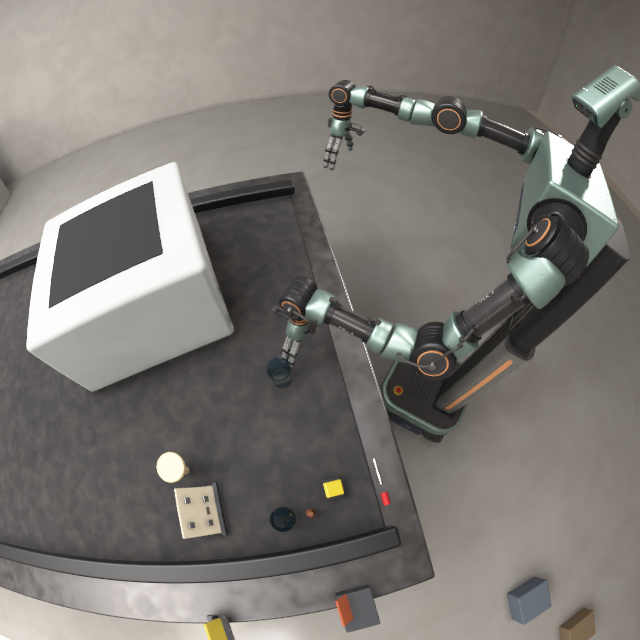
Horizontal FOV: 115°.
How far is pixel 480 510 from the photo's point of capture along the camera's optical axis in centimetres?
143.6

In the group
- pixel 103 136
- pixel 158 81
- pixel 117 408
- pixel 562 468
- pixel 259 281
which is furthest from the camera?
pixel 103 136

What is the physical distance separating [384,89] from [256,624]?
6.275m

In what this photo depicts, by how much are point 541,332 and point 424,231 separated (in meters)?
1.883

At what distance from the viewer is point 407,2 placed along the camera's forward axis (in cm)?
280.6

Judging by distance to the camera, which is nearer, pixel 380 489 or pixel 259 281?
pixel 380 489

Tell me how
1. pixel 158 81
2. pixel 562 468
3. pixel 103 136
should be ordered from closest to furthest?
pixel 562 468, pixel 158 81, pixel 103 136

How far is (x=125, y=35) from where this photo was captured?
2.401m

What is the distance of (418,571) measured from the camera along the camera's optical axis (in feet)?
2.116

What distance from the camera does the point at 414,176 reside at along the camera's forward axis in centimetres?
287.9

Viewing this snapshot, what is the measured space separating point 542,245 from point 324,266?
803mm

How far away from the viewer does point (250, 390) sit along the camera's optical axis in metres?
0.891

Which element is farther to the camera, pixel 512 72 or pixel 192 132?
pixel 512 72

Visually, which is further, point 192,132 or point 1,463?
point 192,132

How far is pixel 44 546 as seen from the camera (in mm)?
570

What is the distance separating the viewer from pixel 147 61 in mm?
2861

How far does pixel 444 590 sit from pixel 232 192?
2287 mm

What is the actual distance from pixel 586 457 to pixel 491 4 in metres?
6.120

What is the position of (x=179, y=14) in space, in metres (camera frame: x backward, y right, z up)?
(-2.437, -1.791, 3.894)

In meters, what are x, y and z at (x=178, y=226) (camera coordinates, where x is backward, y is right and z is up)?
(-0.752, -0.369, 0.244)

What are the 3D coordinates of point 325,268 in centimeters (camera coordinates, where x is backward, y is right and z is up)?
(-113.4, 2.0, 18.5)

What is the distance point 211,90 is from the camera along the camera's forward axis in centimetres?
358.4

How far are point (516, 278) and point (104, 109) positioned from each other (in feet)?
17.587
